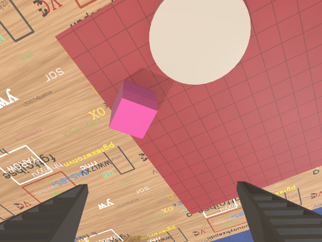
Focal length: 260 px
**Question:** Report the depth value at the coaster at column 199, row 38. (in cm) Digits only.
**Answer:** 24.3

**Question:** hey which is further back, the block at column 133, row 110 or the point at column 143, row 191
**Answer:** point at column 143, row 191

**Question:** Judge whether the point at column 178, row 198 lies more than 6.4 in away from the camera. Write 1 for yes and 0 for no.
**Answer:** 1

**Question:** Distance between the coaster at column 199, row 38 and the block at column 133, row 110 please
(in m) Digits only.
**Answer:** 0.092

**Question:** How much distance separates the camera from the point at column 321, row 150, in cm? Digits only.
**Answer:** 34.3

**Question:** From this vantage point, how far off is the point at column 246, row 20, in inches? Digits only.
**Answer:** 9.3

